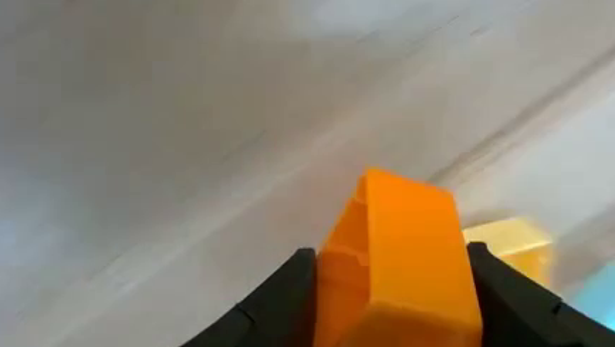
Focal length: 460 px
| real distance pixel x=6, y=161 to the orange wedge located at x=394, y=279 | 4.6 inches. |
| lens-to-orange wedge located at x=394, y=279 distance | 3.1 inches. |
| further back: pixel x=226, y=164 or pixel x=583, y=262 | Pixel x=583, y=262. |
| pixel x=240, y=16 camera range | 5.1 inches. |
